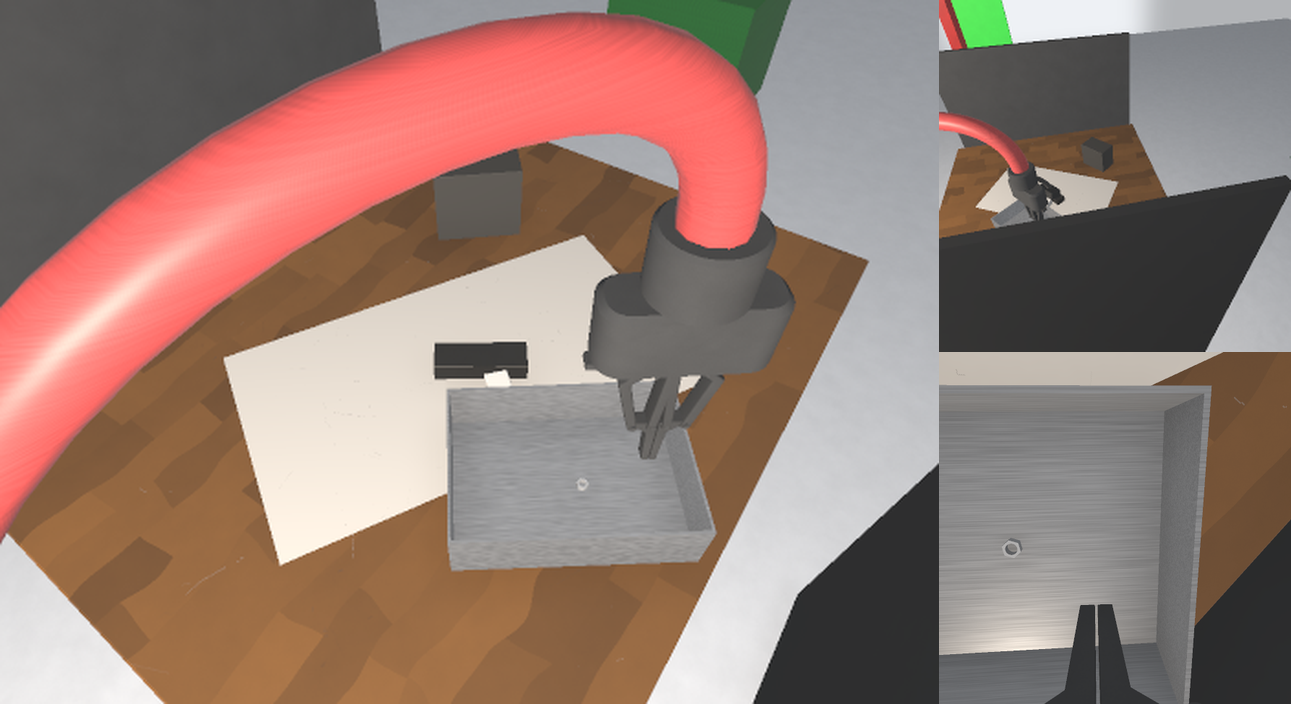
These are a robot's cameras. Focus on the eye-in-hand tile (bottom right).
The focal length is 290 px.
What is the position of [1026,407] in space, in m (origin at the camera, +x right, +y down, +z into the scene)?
(-0.043, -0.058, 0.137)

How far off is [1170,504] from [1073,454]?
60 mm

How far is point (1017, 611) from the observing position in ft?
0.59

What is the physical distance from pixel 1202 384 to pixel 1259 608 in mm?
390

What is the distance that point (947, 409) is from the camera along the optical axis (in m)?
0.14

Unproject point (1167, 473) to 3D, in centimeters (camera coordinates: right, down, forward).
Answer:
(2.8, -2.9, 15.5)

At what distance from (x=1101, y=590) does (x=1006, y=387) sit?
0.13 metres

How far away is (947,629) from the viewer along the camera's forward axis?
180 mm

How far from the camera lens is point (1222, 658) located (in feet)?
1.47

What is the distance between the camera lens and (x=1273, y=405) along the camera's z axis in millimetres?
165

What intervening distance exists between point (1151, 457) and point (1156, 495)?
0.02 metres

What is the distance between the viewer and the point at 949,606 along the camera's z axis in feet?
0.58

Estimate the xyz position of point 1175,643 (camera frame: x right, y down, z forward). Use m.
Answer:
(0.031, 0.060, 0.154)

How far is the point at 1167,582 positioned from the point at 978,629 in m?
0.12

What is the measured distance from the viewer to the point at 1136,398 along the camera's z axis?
11.4 cm

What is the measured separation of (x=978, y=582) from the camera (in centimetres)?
17.4

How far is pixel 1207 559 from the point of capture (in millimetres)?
188

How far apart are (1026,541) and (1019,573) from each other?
0.82 inches
